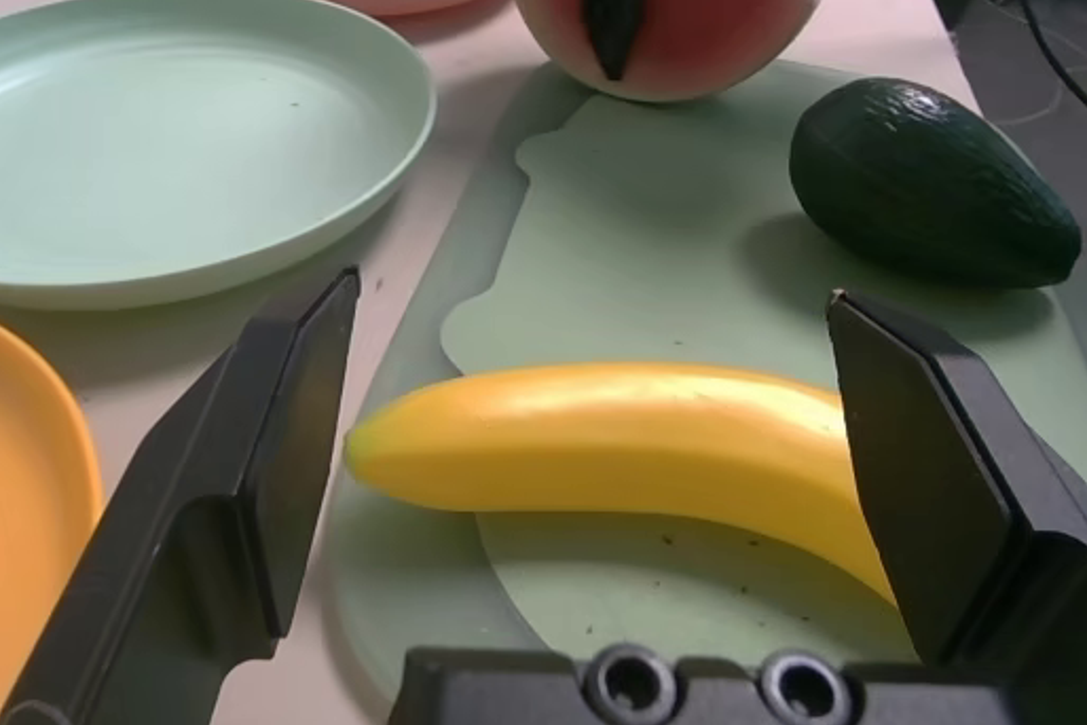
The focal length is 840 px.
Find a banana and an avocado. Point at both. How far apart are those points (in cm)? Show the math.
Banana: at (739, 449), depth ≈ 19.4 cm
Avocado: at (901, 174), depth ≈ 26.1 cm
Offset across the image ≈ 9.9 cm
Depth offset = 26.1 - 19.4 = 6.7 cm
Total distance = √(offset across the image² + depth offset²) = √(9.9² + 6.7²) = 12.0 cm
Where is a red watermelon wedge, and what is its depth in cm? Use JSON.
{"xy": [720, 22], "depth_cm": 32.5}
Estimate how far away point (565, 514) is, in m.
0.211
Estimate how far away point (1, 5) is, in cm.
41.2
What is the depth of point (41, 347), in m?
0.247
